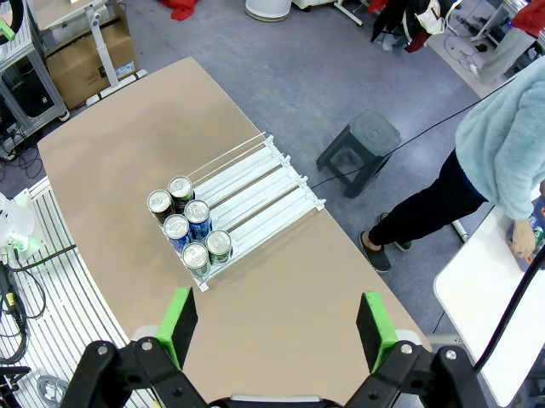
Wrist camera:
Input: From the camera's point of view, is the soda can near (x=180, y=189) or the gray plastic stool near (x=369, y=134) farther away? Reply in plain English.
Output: Comparing how far the gray plastic stool near (x=369, y=134) and the soda can near (x=180, y=189) are from the camera, the farther is the gray plastic stool.
